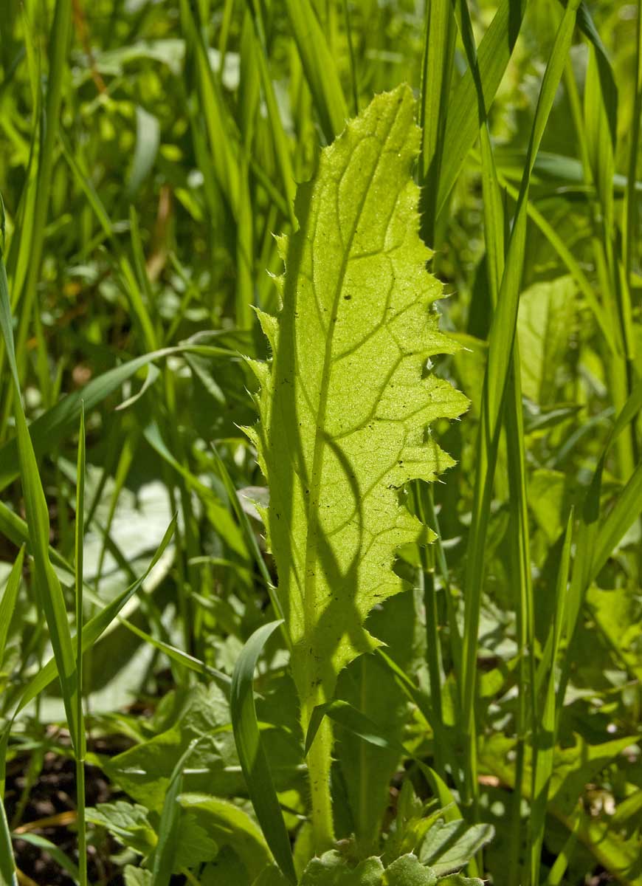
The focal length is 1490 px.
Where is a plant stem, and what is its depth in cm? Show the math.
Position in the image: (320, 780)
Edge pixels: (315, 696), (324, 850)
Size in the image = √((324 - 315)² + (850 - 696)²) = 154 px
Real size ≈ 3.8 cm
Depth = focal length · real size / size in the image = 1490 · 3.8 / 154 = 36.8 cm
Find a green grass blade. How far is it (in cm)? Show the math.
Position in the image: (249, 536)
Edge pixels: (212, 444), (288, 644)
Size in the image = √((288 - 212)² + (644 - 444)²) = 214 px
Real size ≈ 5.6 cm
Depth = focal length · real size / size in the image = 1490 · 5.6 / 214 = 39.0 cm
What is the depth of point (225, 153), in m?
0.512
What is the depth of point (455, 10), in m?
0.358
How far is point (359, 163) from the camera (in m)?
0.318
